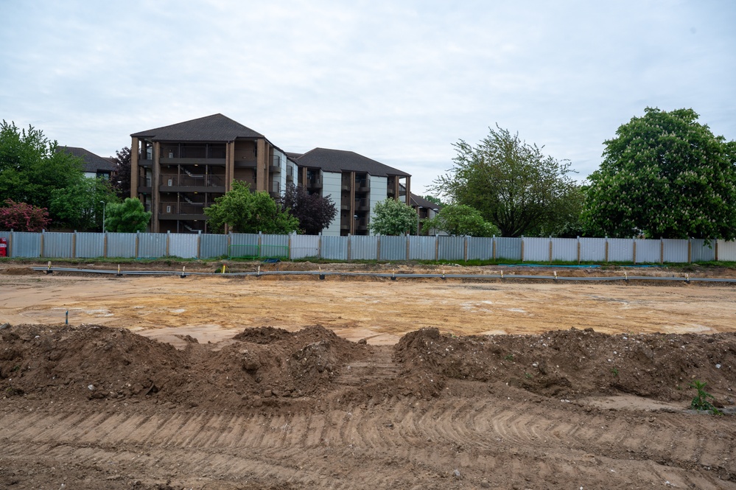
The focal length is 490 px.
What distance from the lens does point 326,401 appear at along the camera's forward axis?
21.1ft

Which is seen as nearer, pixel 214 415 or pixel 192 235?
pixel 214 415

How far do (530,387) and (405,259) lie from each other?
91.5 feet

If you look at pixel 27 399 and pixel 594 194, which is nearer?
pixel 27 399

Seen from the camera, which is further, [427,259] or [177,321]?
[427,259]

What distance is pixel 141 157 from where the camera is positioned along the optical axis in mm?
52938

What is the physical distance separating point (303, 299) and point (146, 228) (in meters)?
38.1

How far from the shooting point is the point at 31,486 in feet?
14.2

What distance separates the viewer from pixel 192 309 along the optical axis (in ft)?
52.6

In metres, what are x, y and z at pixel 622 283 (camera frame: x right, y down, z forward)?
(14.92, 2.24, 28.56)

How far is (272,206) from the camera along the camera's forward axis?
121 ft

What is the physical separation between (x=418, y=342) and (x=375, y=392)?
166cm

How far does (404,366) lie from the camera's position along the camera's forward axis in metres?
7.73

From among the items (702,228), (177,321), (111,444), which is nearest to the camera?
(111,444)

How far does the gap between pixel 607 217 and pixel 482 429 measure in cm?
3315

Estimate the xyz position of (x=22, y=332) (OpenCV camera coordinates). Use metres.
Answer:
(-5.53, 1.40, 7.81)

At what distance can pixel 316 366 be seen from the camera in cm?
723

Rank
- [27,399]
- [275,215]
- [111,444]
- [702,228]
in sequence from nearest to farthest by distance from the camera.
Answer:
[111,444] < [27,399] < [702,228] < [275,215]

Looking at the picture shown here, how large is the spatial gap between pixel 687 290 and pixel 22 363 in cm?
2825

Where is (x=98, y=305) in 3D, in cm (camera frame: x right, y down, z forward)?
(-905, 203, 1638)

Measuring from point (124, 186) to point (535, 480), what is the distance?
6287cm

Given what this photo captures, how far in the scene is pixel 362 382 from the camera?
7133 millimetres

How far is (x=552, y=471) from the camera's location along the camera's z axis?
4.77 metres
